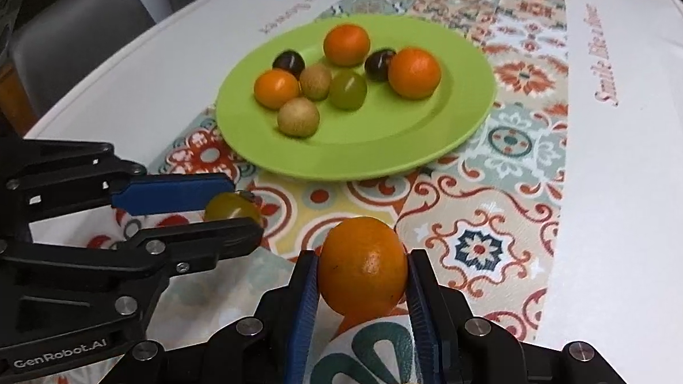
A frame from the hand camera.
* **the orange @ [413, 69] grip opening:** 0.038m
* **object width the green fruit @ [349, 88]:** 0.026m
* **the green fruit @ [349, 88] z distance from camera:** 0.251m
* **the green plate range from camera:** 0.239m
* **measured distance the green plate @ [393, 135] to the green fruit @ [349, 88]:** 0.048m
